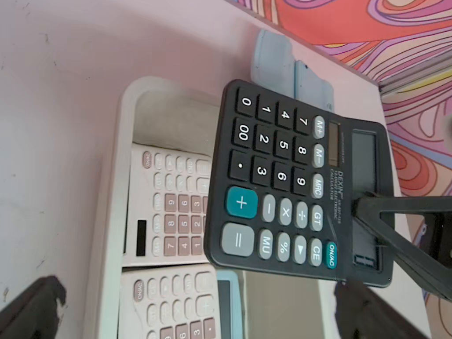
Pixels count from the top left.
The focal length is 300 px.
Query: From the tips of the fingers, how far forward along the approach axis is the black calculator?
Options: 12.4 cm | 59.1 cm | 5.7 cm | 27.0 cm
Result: 12.4 cm
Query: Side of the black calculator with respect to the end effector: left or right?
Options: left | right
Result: right
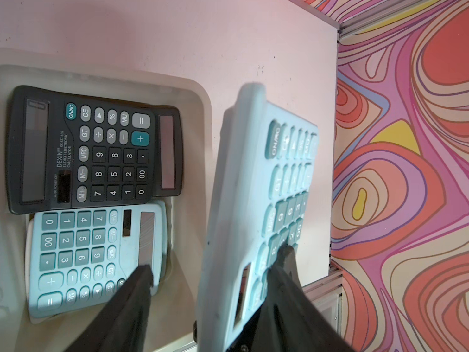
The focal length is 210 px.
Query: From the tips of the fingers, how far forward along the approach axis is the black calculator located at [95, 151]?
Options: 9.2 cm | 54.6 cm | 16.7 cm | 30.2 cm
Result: 16.7 cm
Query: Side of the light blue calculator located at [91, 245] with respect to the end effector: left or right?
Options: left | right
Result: left
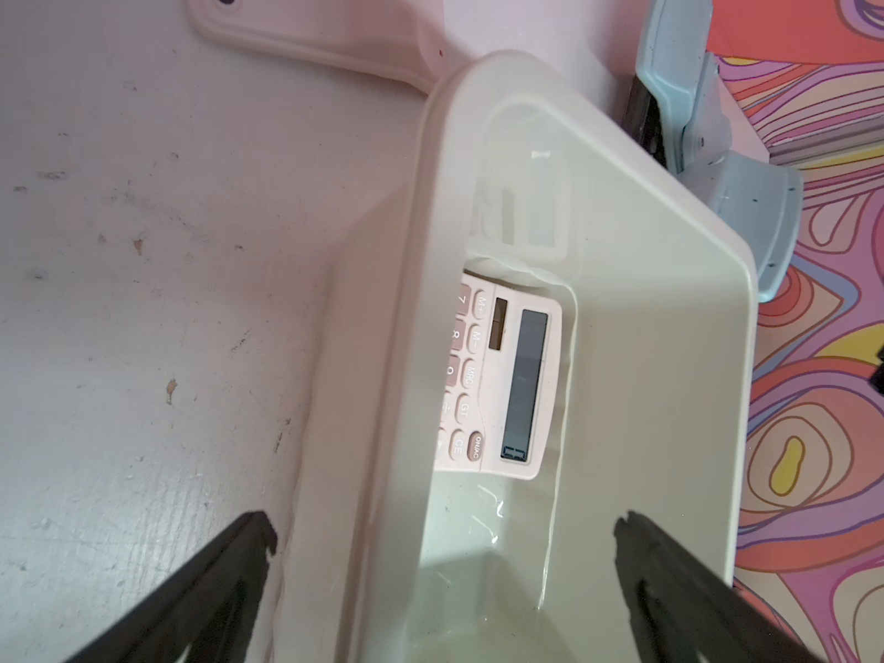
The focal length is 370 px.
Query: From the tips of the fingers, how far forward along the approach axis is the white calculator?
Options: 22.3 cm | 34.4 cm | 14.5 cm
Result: 14.5 cm
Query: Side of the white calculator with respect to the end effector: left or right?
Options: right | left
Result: right
